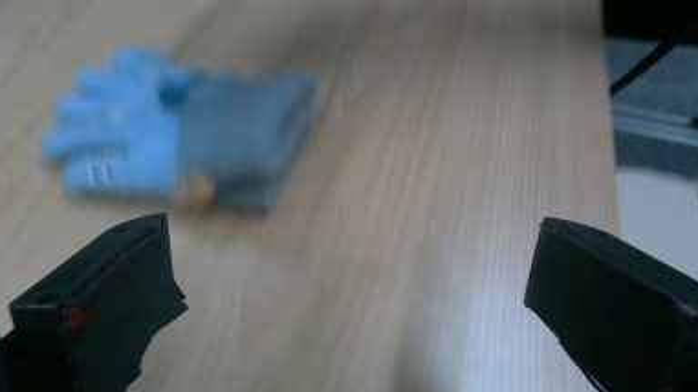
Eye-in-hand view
Compute the real length of the gloves at (173, 138). A rough figure will do.
=> 13 centimeters
Report the depth value at the gloves at (173, 138). A rough figure will do.
=> 18 centimeters
